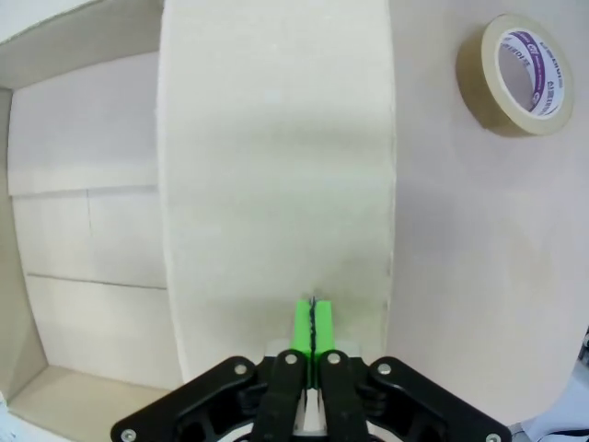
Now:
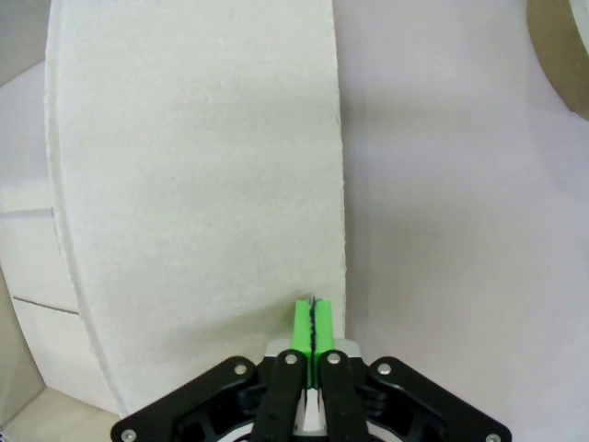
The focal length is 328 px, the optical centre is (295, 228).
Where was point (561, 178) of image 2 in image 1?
[477, 174]
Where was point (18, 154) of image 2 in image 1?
[56, 144]
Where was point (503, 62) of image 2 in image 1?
[436, 96]
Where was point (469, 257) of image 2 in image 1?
[411, 227]
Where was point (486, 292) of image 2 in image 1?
[425, 253]
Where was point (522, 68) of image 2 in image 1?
[449, 100]
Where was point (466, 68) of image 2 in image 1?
[409, 101]
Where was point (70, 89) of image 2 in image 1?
[179, 96]
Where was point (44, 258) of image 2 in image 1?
[72, 235]
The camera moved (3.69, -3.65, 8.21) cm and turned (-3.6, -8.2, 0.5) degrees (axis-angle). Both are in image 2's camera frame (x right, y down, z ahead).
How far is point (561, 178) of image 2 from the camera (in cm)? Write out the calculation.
In image 1: (477, 174)
Lens distortion: too large to triangulate
Estimated depth ≈ 15.5 cm
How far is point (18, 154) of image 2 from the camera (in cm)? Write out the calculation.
In image 1: (56, 144)
Lens distortion: too large to triangulate
Estimated depth ≈ 20.8 cm
